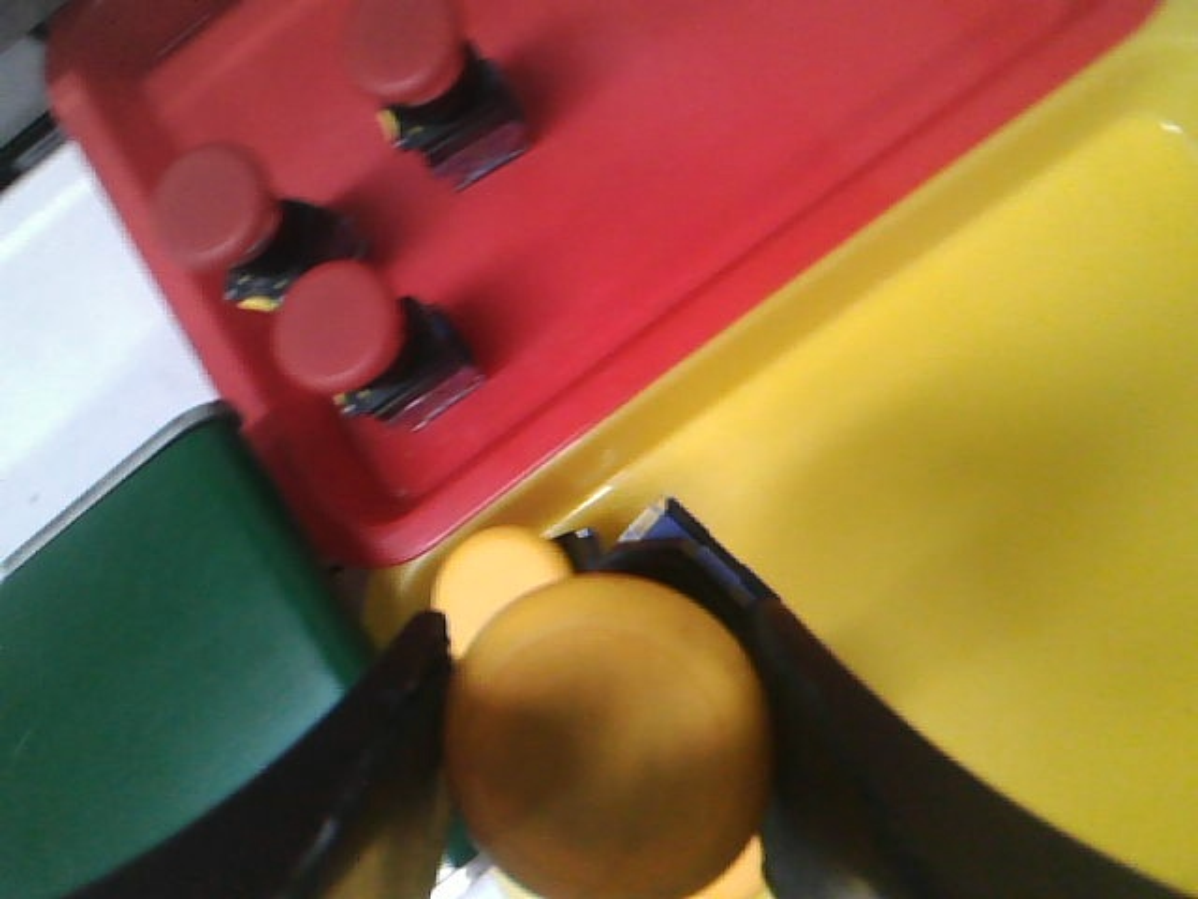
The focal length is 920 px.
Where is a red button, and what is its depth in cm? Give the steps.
Location: (339, 323)
Opposite edges: (290, 376), (382, 283)
Apparent size = sqrt((382 - 290)^2 + (376 - 283)^2) = 131 px
Physical size: about 3.8 cm
Distance = focal length * physical size / apparent size = 920 * 3.8 / 131 = 26.7 cm
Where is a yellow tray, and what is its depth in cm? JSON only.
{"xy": [942, 441], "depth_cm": 30.3}
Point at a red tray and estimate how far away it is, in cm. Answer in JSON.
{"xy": [721, 139], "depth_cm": 32.9}
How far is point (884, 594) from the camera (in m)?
0.30
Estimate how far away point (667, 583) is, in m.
0.13
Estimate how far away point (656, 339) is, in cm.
29.3
